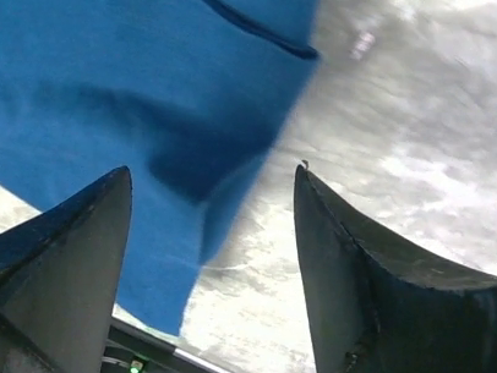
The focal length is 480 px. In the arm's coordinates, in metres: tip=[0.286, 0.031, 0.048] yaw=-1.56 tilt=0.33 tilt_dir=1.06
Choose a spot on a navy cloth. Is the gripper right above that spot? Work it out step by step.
Navy cloth: pixel (72, 5)
Going straight down, the gripper lands at: (235, 123)
Error right in the image: about -0.061 m
Error up in the image: about 0.034 m
Image right, in the arm's axes = (cos(yaw), sin(yaw)) = (cos(-1.56), sin(-1.56)) = (0.011, -1.000)
Image up, in the arm's axes = (-sin(yaw), cos(yaw)) = (1.000, 0.011)
Move = error right * image right + error up * image up = -0.061 * (0.011, -1.000) + 0.034 * (1.000, 0.011) = (0.033, 0.061) m
Goal = tip + move = (0.286, 0.031) + (0.033, 0.061) = (0.319, 0.092) m
Length of the move = sqrt(0.033^2 + 0.061^2) = 0.069 m
Lined up (within 0.02 m)? 0.069 >= 0.02, so no
